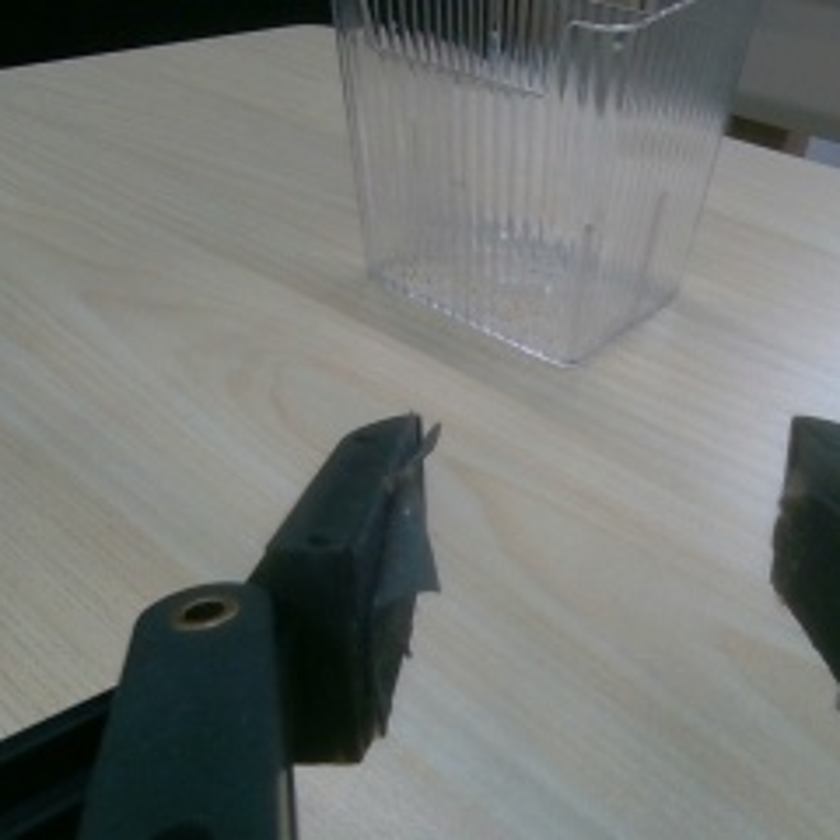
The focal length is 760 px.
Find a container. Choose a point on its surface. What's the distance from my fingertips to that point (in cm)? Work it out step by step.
Where the fingertips would meet: pixel (594, 464), depth: about 11.2 cm
Container: pixel (537, 106), depth: about 20.6 cm
Forward = object depth - fingertip depth = 20.6 - 11.2 = 9.4 cm
Right of the fingertips: about -0.8 cm
Down from the fingertips: about -9.1 cm
Straight-line distance = sqrt(forward^2 + right^2 + down^2) = sqrt(9.4^2 + (-0.8)^2 + (-9.1)^2) = 13.1 cm
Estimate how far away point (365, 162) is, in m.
0.261
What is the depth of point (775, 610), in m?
0.182
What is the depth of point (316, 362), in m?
0.248
